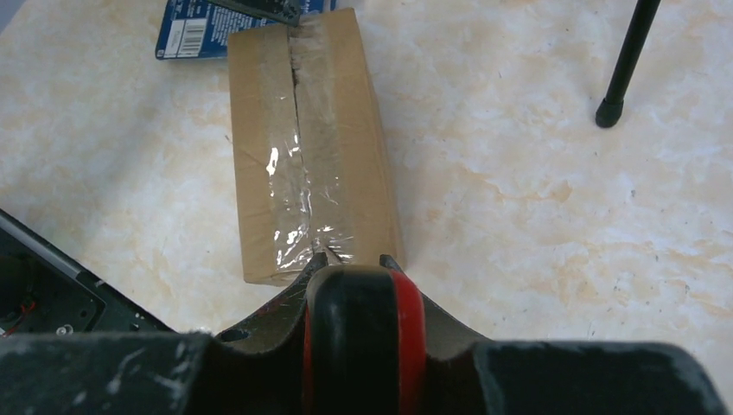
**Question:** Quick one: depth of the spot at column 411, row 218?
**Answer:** about 33.9 centimetres

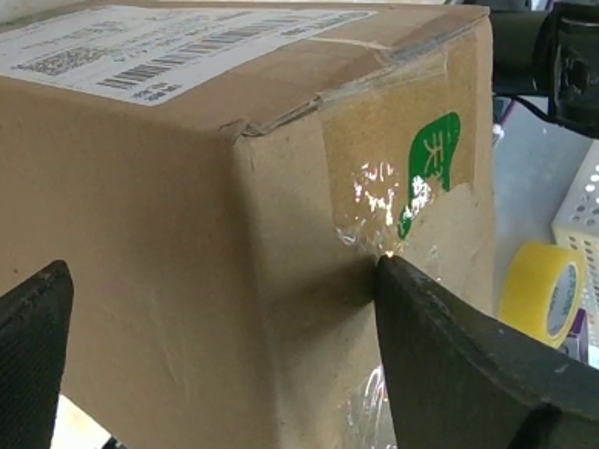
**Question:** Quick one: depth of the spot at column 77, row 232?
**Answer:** about 16.9 centimetres

